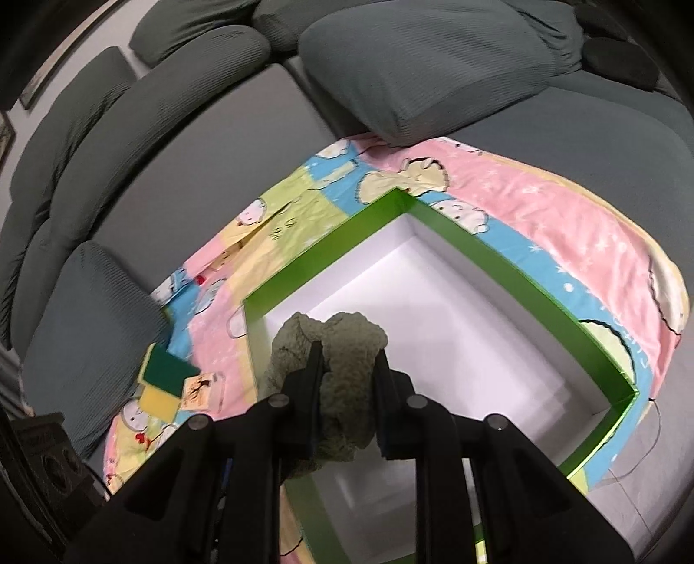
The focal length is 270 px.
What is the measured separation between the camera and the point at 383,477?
0.533ft

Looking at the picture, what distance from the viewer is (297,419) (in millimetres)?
71

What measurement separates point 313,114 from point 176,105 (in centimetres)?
31.1

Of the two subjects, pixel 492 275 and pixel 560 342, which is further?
pixel 492 275

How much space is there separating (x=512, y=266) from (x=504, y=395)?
95 millimetres

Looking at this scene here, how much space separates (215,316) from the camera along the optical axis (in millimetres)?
422

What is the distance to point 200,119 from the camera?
0.441 m

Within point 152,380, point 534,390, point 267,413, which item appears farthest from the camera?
point 152,380

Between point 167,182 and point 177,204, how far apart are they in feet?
0.194

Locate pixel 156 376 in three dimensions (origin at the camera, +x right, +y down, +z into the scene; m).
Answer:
(-0.267, 0.132, 0.286)

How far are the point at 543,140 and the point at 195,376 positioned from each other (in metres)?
0.662

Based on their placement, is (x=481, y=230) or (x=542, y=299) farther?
(x=481, y=230)

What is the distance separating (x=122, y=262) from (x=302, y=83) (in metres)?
0.613

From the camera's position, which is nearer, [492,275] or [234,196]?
[492,275]

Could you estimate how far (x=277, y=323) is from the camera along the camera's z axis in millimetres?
290

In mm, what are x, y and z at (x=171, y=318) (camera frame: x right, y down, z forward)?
(-432, 88, 550)

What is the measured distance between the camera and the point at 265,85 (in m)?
0.457

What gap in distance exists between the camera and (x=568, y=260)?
204mm

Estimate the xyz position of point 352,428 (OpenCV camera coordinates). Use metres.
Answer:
(0.002, 0.054, 0.088)

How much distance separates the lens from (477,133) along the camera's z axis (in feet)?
1.299

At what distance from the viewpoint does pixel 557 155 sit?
0.276 m

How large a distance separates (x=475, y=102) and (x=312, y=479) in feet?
2.039

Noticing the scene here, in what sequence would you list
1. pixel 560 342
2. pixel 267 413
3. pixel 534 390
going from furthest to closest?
pixel 534 390, pixel 560 342, pixel 267 413
